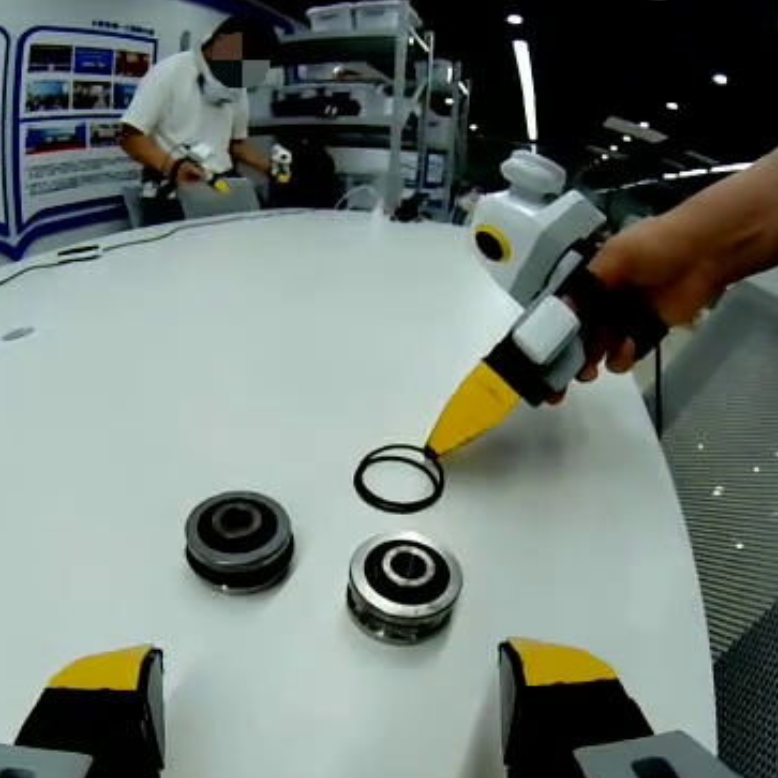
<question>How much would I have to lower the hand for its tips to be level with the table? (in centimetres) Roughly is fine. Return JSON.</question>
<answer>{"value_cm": 3}</answer>
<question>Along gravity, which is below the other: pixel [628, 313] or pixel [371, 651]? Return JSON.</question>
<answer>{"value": "pixel [371, 651]"}</answer>
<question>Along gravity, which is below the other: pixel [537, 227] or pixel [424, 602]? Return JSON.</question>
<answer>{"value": "pixel [424, 602]"}</answer>
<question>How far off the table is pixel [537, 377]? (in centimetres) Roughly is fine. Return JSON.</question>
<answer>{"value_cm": 6}</answer>
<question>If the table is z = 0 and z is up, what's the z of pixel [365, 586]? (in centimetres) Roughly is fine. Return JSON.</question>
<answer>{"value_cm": 2}</answer>
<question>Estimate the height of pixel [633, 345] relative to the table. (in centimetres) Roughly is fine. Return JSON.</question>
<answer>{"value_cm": 7}</answer>
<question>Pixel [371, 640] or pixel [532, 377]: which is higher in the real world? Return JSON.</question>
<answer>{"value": "pixel [532, 377]"}</answer>
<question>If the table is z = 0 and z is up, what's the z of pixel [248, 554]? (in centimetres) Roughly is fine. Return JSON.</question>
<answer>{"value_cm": 2}</answer>
